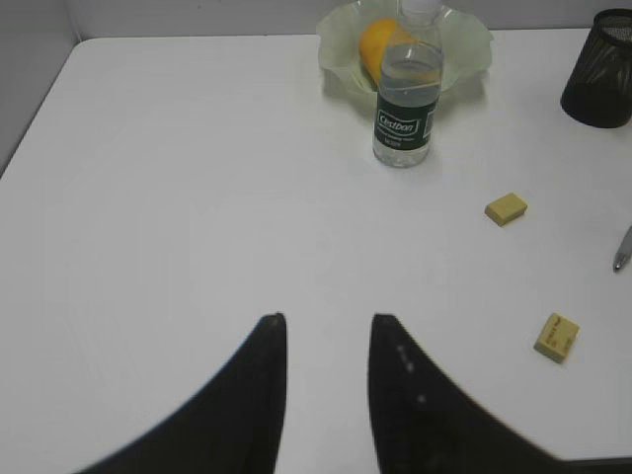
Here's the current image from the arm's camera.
If a caption for this image read 'the yellow eraser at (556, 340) is on the right, the bottle at (413, 56) is on the left', would the caption contain an error?
no
Turned a quarter turn clockwise, would the bottle at (413, 56) sit above the yellow eraser in the picture?
yes
